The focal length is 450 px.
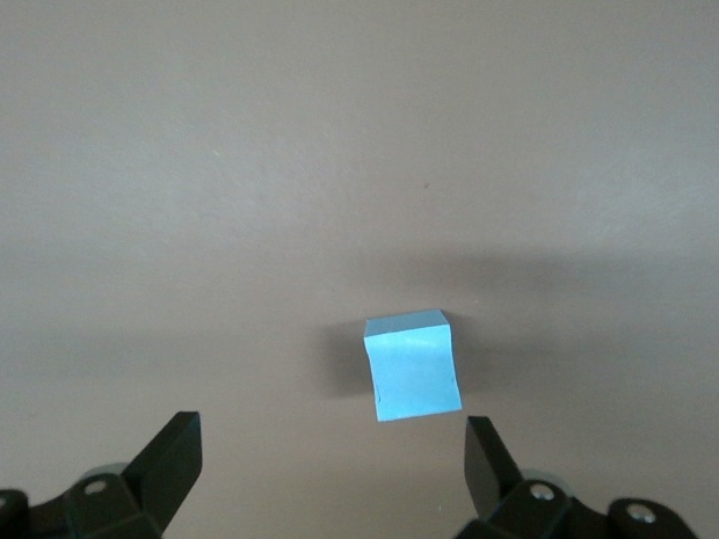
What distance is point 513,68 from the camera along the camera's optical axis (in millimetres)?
344

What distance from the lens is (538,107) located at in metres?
0.35

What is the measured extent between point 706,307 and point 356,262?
284 millimetres

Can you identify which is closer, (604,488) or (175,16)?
(175,16)

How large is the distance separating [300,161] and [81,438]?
0.29 metres

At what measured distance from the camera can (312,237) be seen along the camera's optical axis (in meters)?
0.36

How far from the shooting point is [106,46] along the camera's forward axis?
349mm

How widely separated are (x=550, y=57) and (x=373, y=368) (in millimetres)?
271

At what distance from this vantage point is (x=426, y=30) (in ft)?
1.13

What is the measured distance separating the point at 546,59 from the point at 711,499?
0.38 meters

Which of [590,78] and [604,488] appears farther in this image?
[604,488]

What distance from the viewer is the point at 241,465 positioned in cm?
37.4

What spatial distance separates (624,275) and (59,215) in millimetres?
455

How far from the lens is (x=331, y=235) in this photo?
0.36 meters

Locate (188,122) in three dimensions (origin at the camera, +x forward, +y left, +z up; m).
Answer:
(0.352, 0.134, 0.115)

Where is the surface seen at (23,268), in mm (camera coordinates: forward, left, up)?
(364, 273, 1)

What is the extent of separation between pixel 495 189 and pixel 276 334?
0.21 m

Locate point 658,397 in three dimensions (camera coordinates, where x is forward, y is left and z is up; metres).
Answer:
(0.363, -0.245, -0.105)

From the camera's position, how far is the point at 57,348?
369mm

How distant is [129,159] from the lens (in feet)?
1.17

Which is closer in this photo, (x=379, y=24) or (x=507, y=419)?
(x=379, y=24)
